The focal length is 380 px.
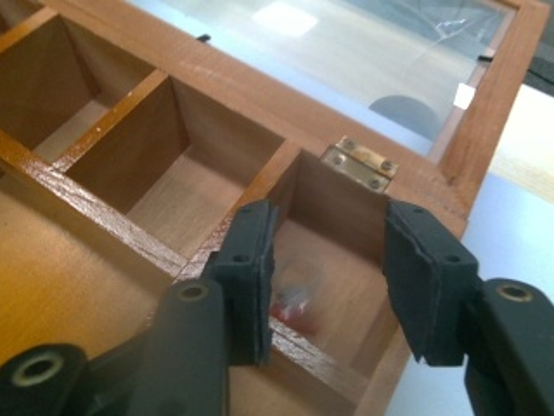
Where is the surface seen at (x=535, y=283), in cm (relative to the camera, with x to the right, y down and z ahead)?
(12.1, 3.5, 16.9)

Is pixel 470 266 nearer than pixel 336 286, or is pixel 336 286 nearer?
pixel 470 266

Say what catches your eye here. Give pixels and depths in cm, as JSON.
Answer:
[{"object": "brass hinge", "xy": [360, 162], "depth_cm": 13.8}]

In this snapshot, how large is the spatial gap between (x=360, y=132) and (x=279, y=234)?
6.0cm

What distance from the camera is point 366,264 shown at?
16.9 cm

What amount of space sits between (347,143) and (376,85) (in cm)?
7.6

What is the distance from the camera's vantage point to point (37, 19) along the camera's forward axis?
0.167 metres

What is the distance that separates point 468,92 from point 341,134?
0.254 feet

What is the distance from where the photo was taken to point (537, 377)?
1.82 inches

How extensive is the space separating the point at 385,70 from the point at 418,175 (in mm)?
93

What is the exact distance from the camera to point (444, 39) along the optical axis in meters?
0.204

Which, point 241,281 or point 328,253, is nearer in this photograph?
point 241,281

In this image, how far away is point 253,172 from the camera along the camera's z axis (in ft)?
0.574

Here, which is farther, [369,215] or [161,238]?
[161,238]

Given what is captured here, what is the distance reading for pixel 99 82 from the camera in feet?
0.659

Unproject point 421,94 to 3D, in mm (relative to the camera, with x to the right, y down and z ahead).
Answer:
(74, -58, 187)

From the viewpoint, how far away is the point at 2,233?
175 millimetres

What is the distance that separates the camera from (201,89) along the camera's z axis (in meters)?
0.151
